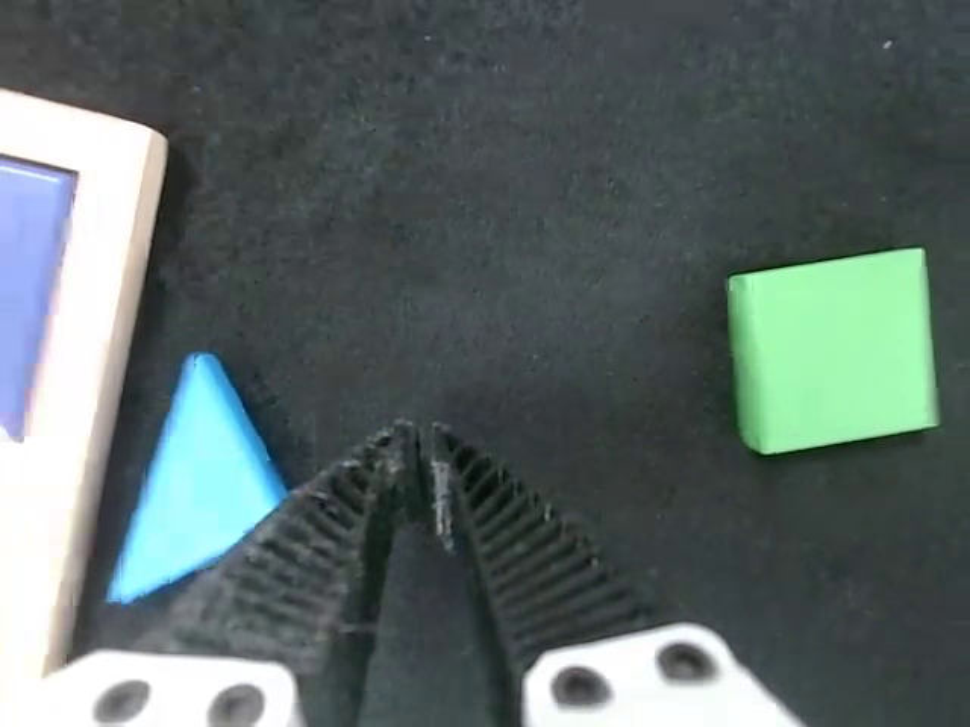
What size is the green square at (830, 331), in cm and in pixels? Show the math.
Physical size ≈ 3.5 cm
Edge pixels: (820, 262), (847, 443)
Size in pixels = sqrt((847 - 820)^2 + (443 - 262)^2) = 183 px
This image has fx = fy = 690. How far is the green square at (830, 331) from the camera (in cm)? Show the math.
Distance from the camera = focal length * physical size / size in pixels = 690 * 3.5 / 183 = 13.2 cm
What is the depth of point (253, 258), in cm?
13.0
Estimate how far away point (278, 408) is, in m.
0.13
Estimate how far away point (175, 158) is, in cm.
12.8
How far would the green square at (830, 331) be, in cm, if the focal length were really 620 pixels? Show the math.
Distance from the camera = focal length * physical size / size in pixels = 620 * 3.5 / 183 = 11.9 cm
